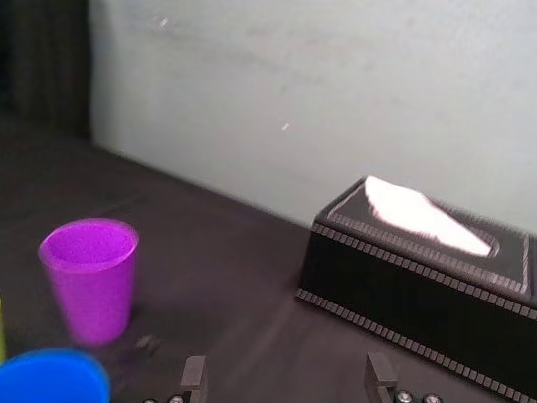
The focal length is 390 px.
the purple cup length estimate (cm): 9.9
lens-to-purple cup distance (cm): 31.6
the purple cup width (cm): 5.7
